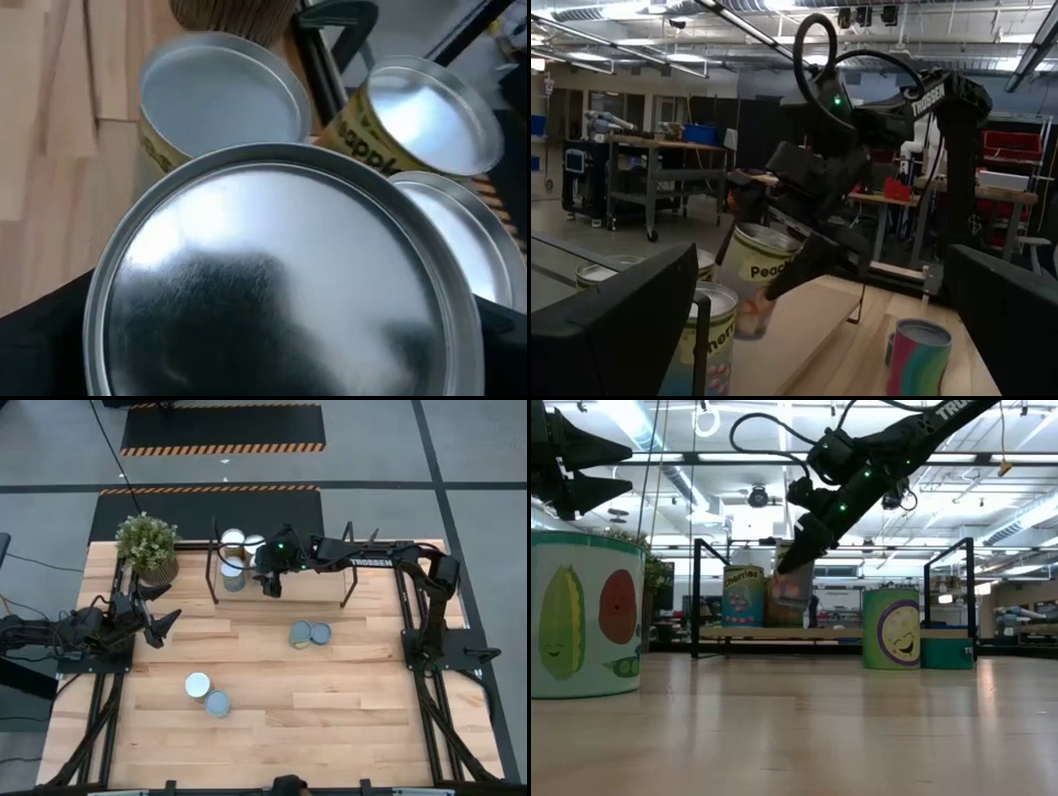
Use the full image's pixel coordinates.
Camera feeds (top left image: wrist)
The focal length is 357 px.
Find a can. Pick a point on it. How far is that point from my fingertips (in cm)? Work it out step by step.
Where the fingertips would meet: at (253, 260), depth ≈ 10.9 cm
Can: at (281, 280), depth ≈ 7.6 cm
Ahead = object depth - fingertip depth = 7.6 - 10.9 = -3.3 cm
Right of the fingertips ≈ 0.3 cm
Down from the fingertips ≈ -0.1 cm
Straight-line distance = sqrt(ahead^2 + right^2 + down^2) = sqrt((-3.3)^2 + 0.3^2 + (-0.1)^2) = 3.3 cm
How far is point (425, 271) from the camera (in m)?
0.08
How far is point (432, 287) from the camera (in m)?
0.08
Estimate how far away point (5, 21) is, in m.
0.31
